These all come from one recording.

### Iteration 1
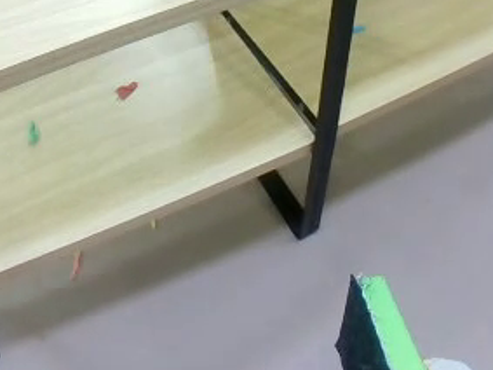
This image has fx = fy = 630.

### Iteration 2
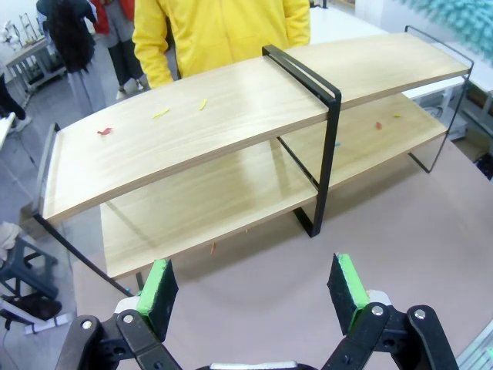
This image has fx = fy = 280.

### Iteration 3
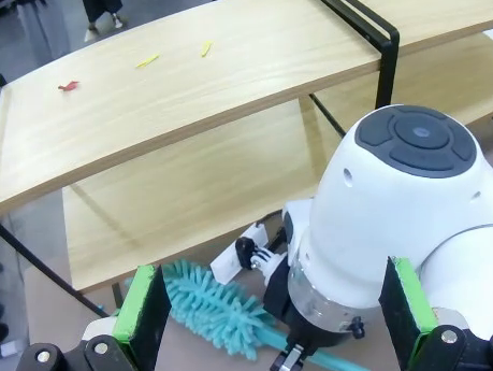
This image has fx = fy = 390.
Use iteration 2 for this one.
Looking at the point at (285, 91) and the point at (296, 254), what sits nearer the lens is the point at (285, 91).
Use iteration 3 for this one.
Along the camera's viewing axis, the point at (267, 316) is 18.6 inches out.
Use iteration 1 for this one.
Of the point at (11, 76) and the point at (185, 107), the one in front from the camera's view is the point at (11, 76).
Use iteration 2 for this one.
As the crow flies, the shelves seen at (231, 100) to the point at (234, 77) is 2.7 inches.
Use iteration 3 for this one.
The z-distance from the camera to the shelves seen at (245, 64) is 14.0 inches.
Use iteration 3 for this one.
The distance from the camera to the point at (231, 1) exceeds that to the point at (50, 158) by 4.6 inches.
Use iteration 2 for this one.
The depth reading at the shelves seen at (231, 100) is 15.1 inches.
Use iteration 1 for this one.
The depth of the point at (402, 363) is 4.3 inches.
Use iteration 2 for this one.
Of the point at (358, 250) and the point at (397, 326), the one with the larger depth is the point at (358, 250).
